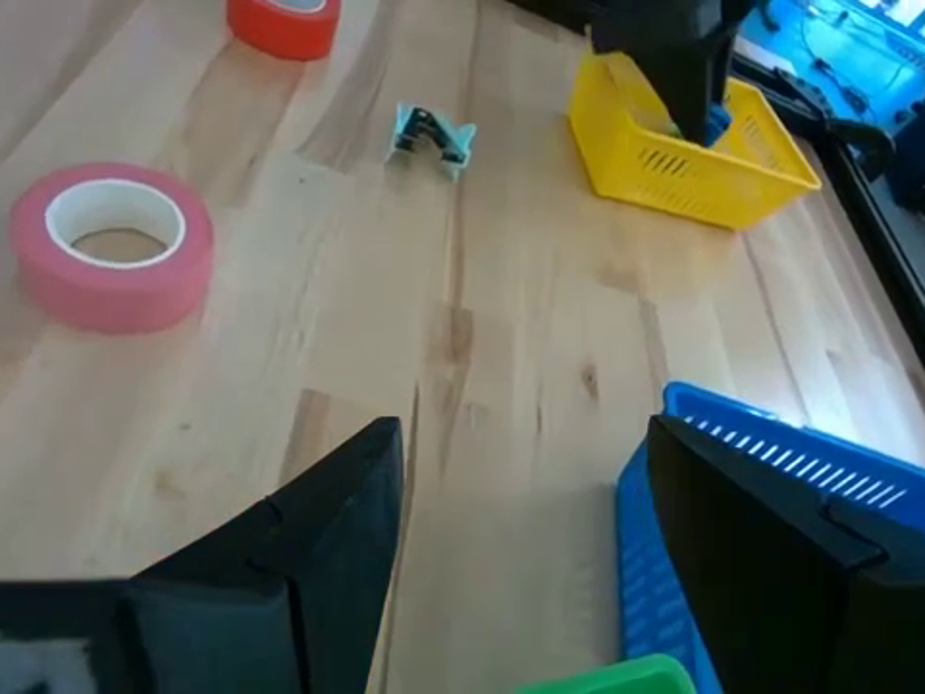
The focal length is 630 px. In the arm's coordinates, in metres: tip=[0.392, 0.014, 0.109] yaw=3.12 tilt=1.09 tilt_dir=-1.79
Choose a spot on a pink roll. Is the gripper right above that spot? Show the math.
Pink roll: at (108, 297)
Going straight down, the gripper lands at: (380, 636)
Gap right in the picture ≈ -0.106 m
Gap up in the picture ≈ 0.089 m
Picture right, in the arm's axes = (cos(yaw), sin(yaw)) = (cos(3.12), sin(3.12)) = (-1.000, 0.022)
Picture up, in the arm's axes = (-sin(yaw), cos(yaw)) = (-0.022, -1.000)
Move = gap right × picture right + gap up × picture up = -0.106 × (-1.000, 0.022) + 0.089 × (-0.022, -1.000) = (0.104, -0.091) m
New position = tip + move = (0.392, 0.014) + (0.104, -0.091) = (0.496, -0.077) m
Distance to move = √(0.104² + (-0.091)²) = 0.138 m
Lined up (within 0.02 m)? 0.138 ≥ 0.02, so no
